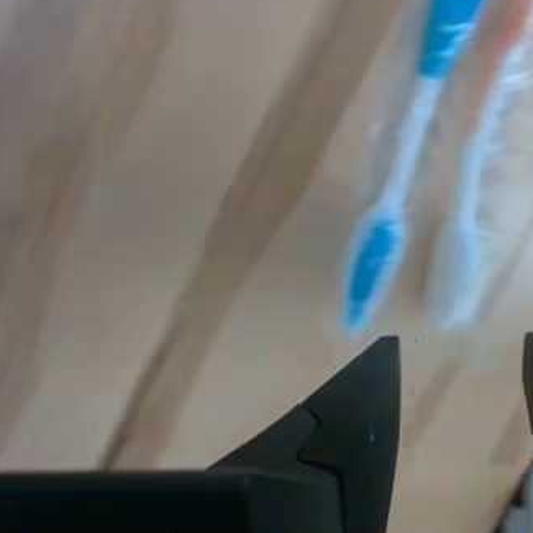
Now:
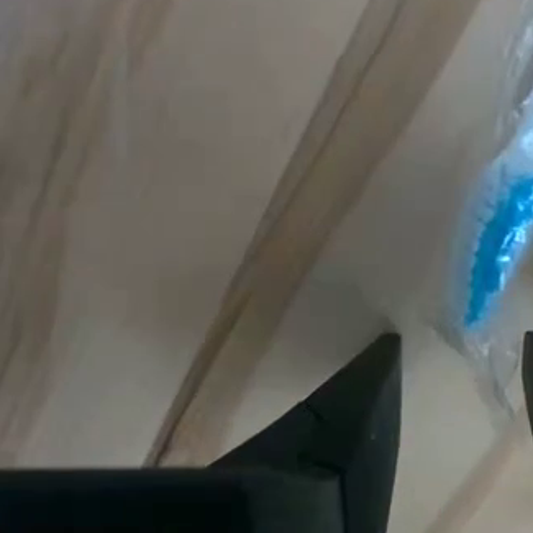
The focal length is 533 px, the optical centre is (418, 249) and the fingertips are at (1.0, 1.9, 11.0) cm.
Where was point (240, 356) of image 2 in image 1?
[186, 358]
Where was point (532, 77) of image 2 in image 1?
[389, 156]
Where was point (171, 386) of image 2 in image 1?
[128, 382]
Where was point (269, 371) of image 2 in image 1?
[213, 368]
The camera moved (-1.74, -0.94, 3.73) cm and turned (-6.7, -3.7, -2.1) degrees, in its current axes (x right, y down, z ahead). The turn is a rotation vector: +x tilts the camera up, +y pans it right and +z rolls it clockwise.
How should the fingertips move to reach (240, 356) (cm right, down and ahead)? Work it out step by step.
Match in image 1: (186, 358)
Lens distortion: small
With the camera's turn undone = (186, 358) rotated by (6.7, 3.7, 2.1) degrees = (227, 285)
Parallax in y = 285 - 356 = -71 px
Pixels from centre = 285 - 249 = 36 px
Depth = (focal length * move down - pixels from centre * move ahead) / parallax = (533 * (-0.94) - 36 * 3.73) / (-71) = (-501.02 - 134.28) / (-71) = -635.3 / (-71) = 8.9 cm
Right of the camera = (x - centre x) * depth / focal length = (240 - 418) * 8.9 / 533 = -3.0 cm
Down from the camera = (y - centre y) * depth / focal length = (356 - 249) * 8.9 / 533 = 1.8 cm
Offset = (right, down, depth) - fingertips = (-3.0, 1.8, 8.9) - (1.0, 1.9, 11.0) = (-4.0, -0.1, -2.1) cm
Between the fingers? maybe
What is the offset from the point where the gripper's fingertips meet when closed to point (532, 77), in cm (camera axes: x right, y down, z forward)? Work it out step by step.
Match in image 1: (389, 156)
Lens distortion: small
With the camera's turn undone = (389, 156) rotated by (6.7, 3.7, 2.1) degrees = (428, 90)
Parallax in x = 428 - 532 = -104 px
Pixels from centre = 428 - 418 = 10 px
Depth = (focal length * move right - pixels from centre * move ahead) / parallax = (533 * (-1.74) - 10 * 3.73) / (-104) = (-927.42 - 37.3) / (-104) = -964.72 / (-104) = 9.3 cm
Right of the camera = (x - centre x) * depth / focal length = (532 - 418) * 9.3 / 533 = 2.0 cm
Down from the camera = (y - centre y) * depth / focal length = (77 - 249) * 9.3 / 533 = -3.0 cm
Offset = (right, down, depth) - fingertips = (2.0, -3.0, 9.3) - (1.0, 1.9, 11.0) = (1.0, -4.9, -1.7) cm
Between the fingers? no
